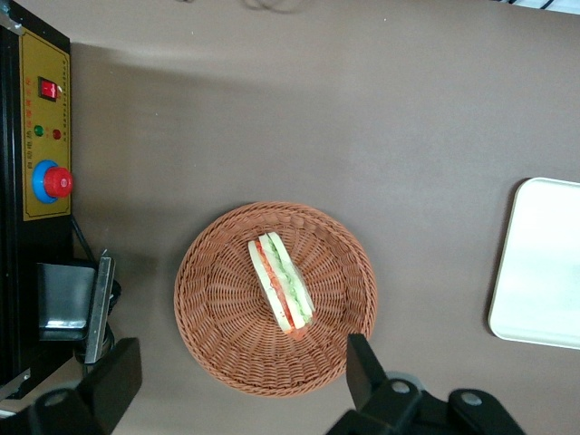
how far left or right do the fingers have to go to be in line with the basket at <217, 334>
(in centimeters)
My estimate is 10 centimeters left.
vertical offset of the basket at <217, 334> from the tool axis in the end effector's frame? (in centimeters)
You'd move 18 centimeters down.
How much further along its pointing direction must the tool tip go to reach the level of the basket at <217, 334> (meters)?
That'd be 0.36 meters.
